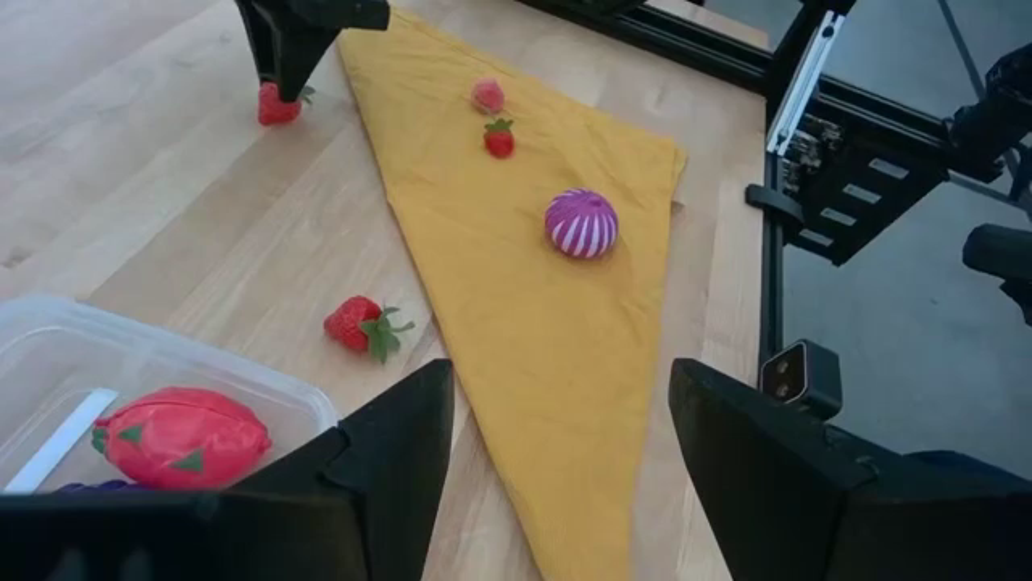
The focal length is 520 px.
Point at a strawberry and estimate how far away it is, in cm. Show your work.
Position in the image: (357, 323)
Opposite edges: (338, 307), (399, 344)
Size in pixels = sqrt((399 - 338)^2 + (344 - 307)^2) = 71 px
Physical size: about 4.3 cm
Distance from the camera = focal length * physical size / size in pixels = 520 * 4.3 / 71 = 31.5 cm
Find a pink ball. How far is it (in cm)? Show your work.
Position in the image: (582, 225)
Opposite edges: (545, 223), (616, 223)
Size in pixels = 616 - 545 = 71 px
Physical size: about 5.2 cm
Distance from the camera = focal length * physical size / size in pixels = 520 * 5.2 / 71 = 38.1 cm
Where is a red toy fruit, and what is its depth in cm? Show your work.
Position in the image: (184, 441)
Opposite edges: (92, 438), (268, 438)
Size in pixels = 268 - 92 = 176 px
Physical size: about 7.7 cm
Distance from the camera = focal length * physical size / size in pixels = 520 * 7.7 / 176 = 22.8 cm
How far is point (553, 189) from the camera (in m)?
0.438
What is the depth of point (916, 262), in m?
1.871
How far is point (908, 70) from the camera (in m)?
2.677
